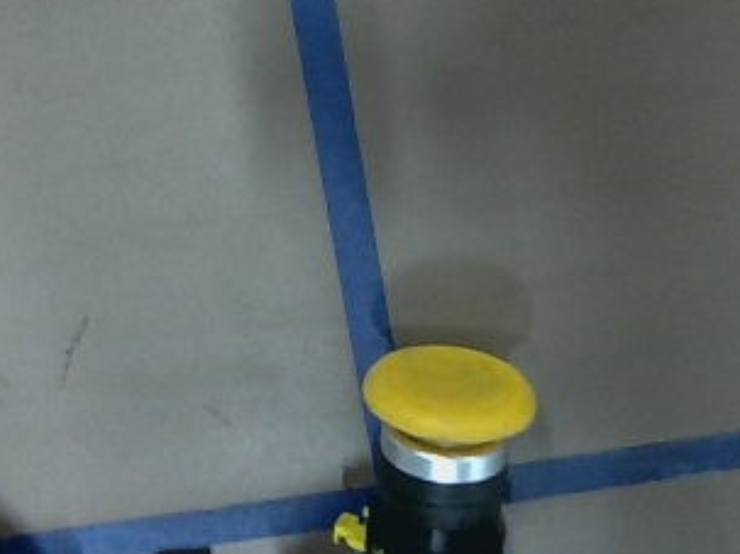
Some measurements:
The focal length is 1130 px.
(1) Could you estimate how far point 374,142 is from the camera in centimetres?
Solution: 25.8
(2) What's the depth of point 274,189 in this frame in centimetres?
Solution: 26.2
(3) how far away is point 162,384 from the camera in this shot
Give it in centimetres.
Solution: 27.7
(4) Compute the depth of point 606,67 in camera coordinates. Give it in centimetres.
Solution: 25.1
(5) From point 658,281, how far is point 606,67 in centimetres?
Solution: 5.3
(6) What distance separates point 223,264 from the camera in centimetres?
Solution: 26.8
